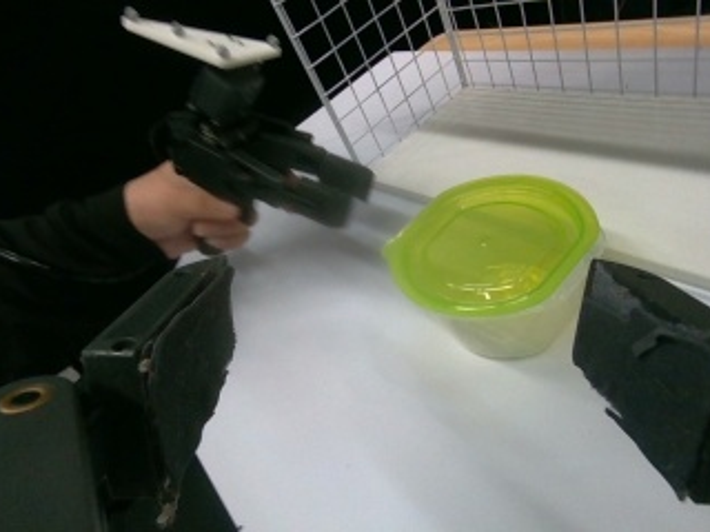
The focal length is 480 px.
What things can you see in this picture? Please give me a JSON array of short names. ["plastic container with lime green lid", "hand in a dark sleeve", "black handheld gripper device", "black gripper jaws", "metal wire grid", "white table surface"]
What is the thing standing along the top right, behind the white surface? It is a metal wire grid, like the side of a wire basket or rack.
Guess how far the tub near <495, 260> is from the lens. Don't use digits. twenty-four centimetres
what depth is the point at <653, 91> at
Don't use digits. thirty-seven centimetres
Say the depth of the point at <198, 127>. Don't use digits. thirty-two centimetres
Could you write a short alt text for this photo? Hand holding a black gripper near a green-lidded container
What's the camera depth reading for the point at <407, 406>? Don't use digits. twenty-seven centimetres
